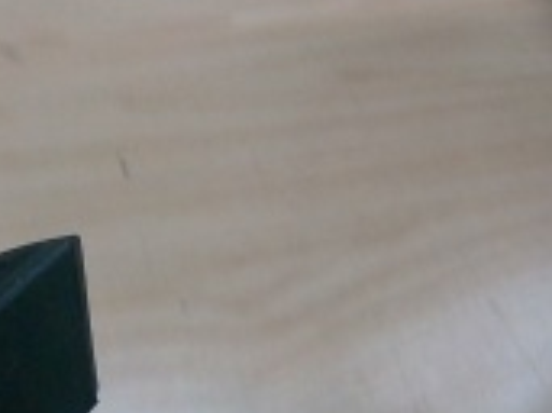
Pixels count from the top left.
### How far back from the lens is point column 301, row 411?
187 millimetres

### Which one's nearer, point column 398, row 130 or point column 33, row 382?
point column 33, row 382

### Determine whether point column 263, row 333 is positioned at a distance of less than 90 millimetres from the camera. Reply YES or NO.
NO

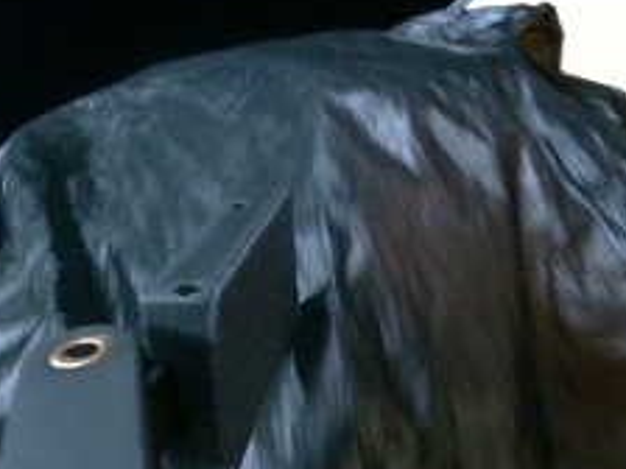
### How far back from the lens is point column 230, row 238?
89 millimetres

### Which one's nearer, point column 602, row 46 or point column 238, row 350?
point column 238, row 350

### Determine whether point column 269, row 219 is positioned at a distance of less than 210 millimetres from the camera. Reply YES or NO.
YES

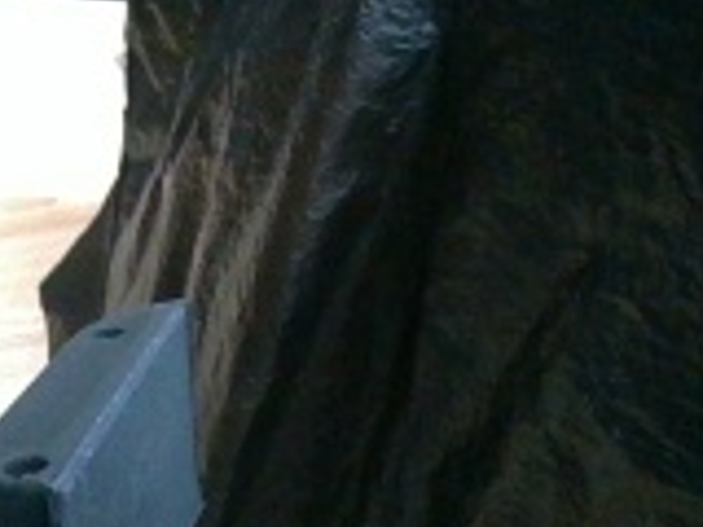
### How far back from the lens is the bag at column 692, row 256?
130 millimetres

### Which one's nearer, point column 700, row 419 or point column 248, row 436?
point column 700, row 419

### Determine whether point column 24, row 155 is positioned at a distance of less than 1000 millimetres from the camera. Reply YES or NO.
YES

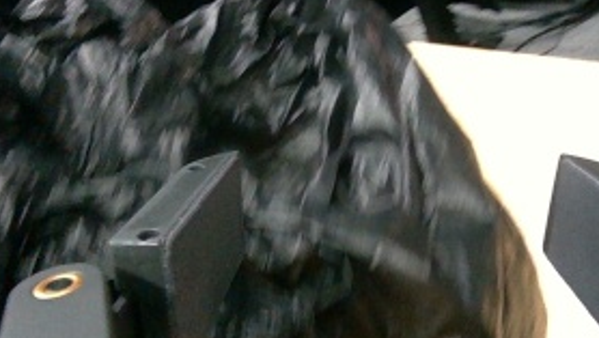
### How far back from the lens is point column 205, row 240?
85 millimetres

### Which one's nearer, point column 554, row 257 or point column 509, row 162?
point column 554, row 257

### Determine whether point column 29, row 315 is positioned at a distance of less than 30 millimetres from the camera. Reply YES or NO.
NO

